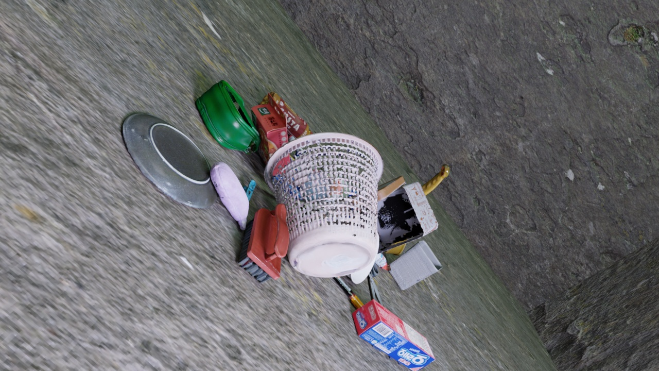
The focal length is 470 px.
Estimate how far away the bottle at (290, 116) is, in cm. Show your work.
Opposite edges: (268, 93), (301, 136)
Physical span ≈ 14.7 cm
Span in the image = sqrt((301 - 268)^2 + (136 - 93)^2) = 54 px
Depth = focal length * physical span / span in the image = 470 * 14.7 / 54 = 127.9 cm
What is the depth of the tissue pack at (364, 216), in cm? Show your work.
Opposite edges: (371, 191), (375, 240)
Physical span ≈ 13.5 cm
Span in the image = sqrt((375 - 371)^2 + (240 - 191)^2) = 49 px
Depth = focal length * physical span / span in the image = 470 * 13.5 / 49 = 129.5 cm
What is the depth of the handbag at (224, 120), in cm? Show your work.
Opposite edges: (215, 83), (249, 153)
Physical span ≈ 15.2 cm
Span in the image = sqrt((249 - 215)^2 + (153 - 83)^2) = 78 px
Depth = focal length * physical span / span in the image = 470 * 15.2 / 78 = 91.6 cm
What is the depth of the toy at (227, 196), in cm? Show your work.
Opposite edges: (213, 164), (245, 228)
Physical span ≈ 11.2 cm
Span in the image = sqrt((245 - 213)^2 + (228 - 164)^2) = 72 px
Depth = focal length * physical span / span in the image = 470 * 11.2 / 72 = 73.1 cm
